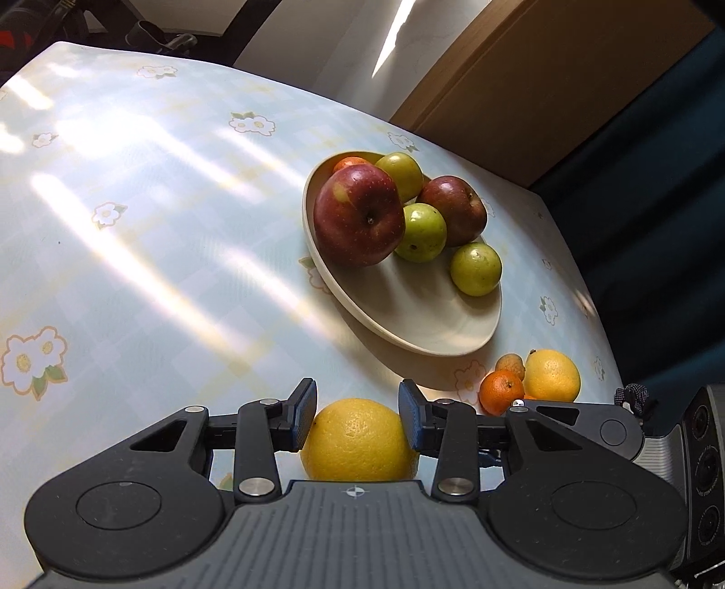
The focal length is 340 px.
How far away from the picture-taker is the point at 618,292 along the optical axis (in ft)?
1.695

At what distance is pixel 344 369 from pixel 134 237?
155 millimetres

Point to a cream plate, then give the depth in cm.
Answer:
(435,326), 25.9 cm

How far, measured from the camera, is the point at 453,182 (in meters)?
0.269

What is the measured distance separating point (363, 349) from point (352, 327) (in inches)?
0.63

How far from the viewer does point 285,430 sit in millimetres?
93

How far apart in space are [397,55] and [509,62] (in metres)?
0.252

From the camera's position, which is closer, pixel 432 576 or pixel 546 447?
pixel 432 576

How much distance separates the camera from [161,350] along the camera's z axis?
15.5cm

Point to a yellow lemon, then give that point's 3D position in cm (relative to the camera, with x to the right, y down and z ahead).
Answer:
(358, 440), at (0.1, 4.6, 10.9)

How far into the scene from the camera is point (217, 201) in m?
0.212

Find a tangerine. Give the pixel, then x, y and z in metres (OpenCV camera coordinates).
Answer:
(501, 392), at (0.110, 0.067, 0.236)

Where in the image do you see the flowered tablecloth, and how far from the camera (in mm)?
(136,236), 170 mm

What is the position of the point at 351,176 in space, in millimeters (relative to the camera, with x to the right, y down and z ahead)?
(-3, -78, 194)

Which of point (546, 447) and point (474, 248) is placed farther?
point (474, 248)

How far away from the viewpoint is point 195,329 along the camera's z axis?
16.9 cm

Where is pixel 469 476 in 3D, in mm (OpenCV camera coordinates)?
(24, 36, 61)

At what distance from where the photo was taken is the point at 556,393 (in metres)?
0.253

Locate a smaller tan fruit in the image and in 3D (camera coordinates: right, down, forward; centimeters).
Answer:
[511, 365], at (13.1, 5.1, 26.3)

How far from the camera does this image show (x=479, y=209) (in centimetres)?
27.6

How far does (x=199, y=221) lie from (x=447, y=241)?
0.202 metres

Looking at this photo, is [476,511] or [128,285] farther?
[128,285]
